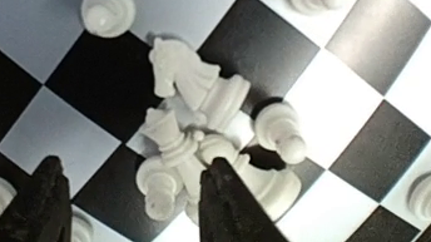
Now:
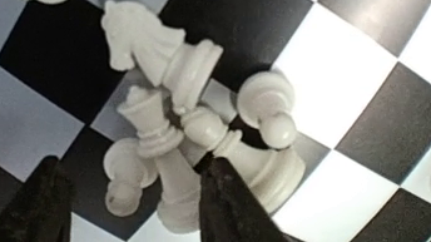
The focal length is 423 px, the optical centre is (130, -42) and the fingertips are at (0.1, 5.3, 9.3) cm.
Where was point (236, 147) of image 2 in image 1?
[246, 167]
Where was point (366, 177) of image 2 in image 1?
[352, 195]
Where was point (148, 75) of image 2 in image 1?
[188, 102]
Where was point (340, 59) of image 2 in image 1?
[338, 95]
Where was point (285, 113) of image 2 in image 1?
[297, 136]
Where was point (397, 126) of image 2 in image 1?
[380, 152]
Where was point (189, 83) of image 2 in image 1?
[225, 110]
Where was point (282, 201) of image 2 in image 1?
[282, 213]
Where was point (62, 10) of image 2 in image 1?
[111, 43]
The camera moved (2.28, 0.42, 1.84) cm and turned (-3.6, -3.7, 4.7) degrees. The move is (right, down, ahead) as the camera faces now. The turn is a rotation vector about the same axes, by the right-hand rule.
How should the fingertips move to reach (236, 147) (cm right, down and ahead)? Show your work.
Same point in image 1: (246, 167)
Lens distortion: too large to triangulate
Depth by eye: about 9.8 cm
Right of the camera: about 2.7 cm
Down from the camera: about 4.8 cm
From the fingertips = (right, down, depth) - fingertips = (2.7, 4.8, 9.8) - (0.1, 5.3, 9.3) = (2.6, -0.5, 0.5) cm
Would closing now pinch that exact spot? maybe
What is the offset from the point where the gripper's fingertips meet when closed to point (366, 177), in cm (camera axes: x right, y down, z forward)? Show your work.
Same point in image 1: (352, 195)
Lens distortion: too large to triangulate
Depth by eye: about 10.3 cm
Right of the camera: about 7.2 cm
Down from the camera: about 6.6 cm
From the fingertips = (right, down, depth) - fingertips = (7.2, 6.6, 10.3) - (0.1, 5.3, 9.3) = (7.1, 1.3, 1.0) cm
Would closing now pinch that exact spot? no
